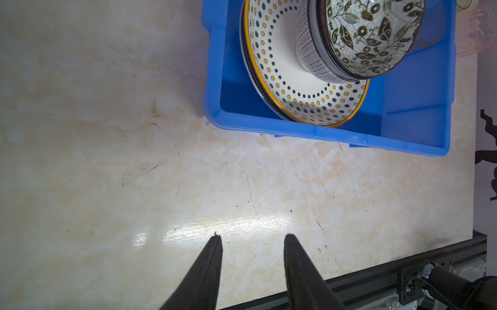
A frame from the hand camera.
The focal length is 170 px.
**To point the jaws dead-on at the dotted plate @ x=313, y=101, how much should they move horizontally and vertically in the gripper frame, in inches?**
right by 3.6 inches; up by 1.3 inches

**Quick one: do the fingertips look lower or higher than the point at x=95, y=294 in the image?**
higher

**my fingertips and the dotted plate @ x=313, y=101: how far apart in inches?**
8.3 inches

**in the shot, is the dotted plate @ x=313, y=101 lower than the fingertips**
no

